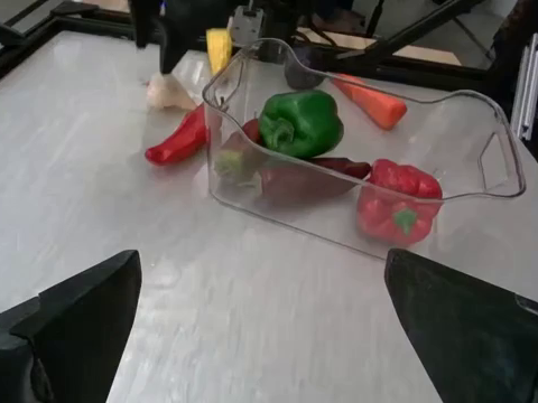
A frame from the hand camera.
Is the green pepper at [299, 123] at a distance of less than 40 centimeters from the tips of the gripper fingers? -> yes
